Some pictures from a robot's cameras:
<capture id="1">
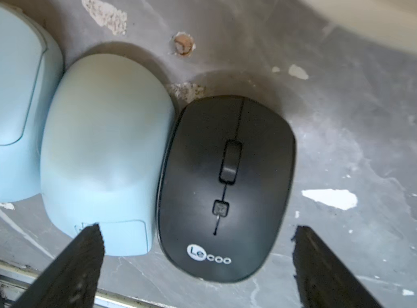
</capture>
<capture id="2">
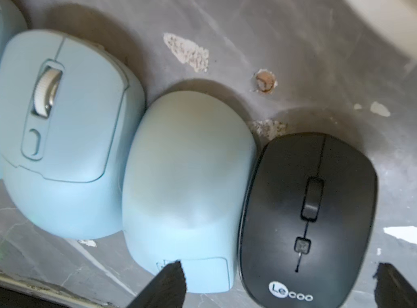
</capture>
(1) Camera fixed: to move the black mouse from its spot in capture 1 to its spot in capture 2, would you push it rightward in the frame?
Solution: Yes
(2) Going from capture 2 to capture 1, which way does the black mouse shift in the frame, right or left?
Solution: Left
